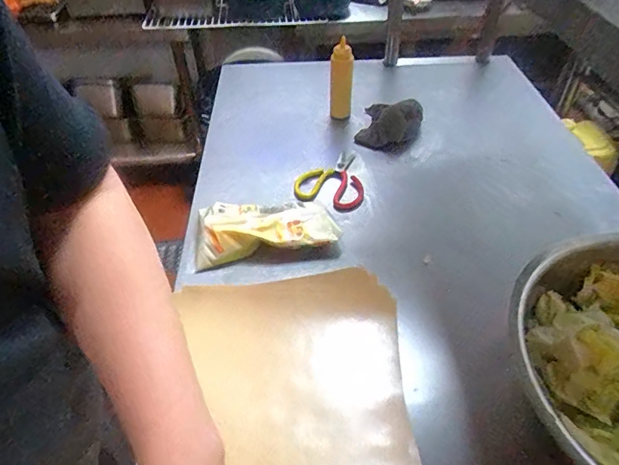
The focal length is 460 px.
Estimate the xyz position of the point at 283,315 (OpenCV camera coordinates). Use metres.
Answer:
(-0.037, 0.119, 0.654)

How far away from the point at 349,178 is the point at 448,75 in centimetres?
47.7

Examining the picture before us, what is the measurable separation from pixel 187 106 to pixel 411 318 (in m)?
1.476

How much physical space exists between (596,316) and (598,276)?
6.7cm

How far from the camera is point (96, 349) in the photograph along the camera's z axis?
0.342 metres

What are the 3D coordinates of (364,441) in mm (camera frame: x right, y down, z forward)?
(65, 249, 543)

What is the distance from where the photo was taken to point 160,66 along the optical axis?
1.778 m

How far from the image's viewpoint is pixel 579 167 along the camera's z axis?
2.484 feet

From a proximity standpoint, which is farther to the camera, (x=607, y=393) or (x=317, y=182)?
(x=317, y=182)

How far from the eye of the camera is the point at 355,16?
5.185ft

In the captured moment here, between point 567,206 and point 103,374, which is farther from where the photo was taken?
point 567,206

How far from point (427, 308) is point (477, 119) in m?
0.471

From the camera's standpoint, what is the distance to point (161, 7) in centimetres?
161.0

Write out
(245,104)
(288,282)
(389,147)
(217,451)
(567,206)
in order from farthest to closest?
(245,104) → (389,147) → (567,206) → (288,282) → (217,451)

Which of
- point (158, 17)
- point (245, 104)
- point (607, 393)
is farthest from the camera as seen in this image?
point (158, 17)

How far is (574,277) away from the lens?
0.612m

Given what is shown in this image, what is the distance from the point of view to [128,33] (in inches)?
67.00

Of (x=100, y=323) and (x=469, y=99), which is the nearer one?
(x=100, y=323)

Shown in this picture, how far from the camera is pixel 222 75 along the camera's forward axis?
1.196 meters

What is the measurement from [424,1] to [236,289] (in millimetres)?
1320

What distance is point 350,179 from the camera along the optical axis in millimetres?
859

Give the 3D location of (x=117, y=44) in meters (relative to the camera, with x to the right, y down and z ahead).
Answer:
(-0.733, -0.719, 1.738)

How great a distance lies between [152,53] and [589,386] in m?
1.773
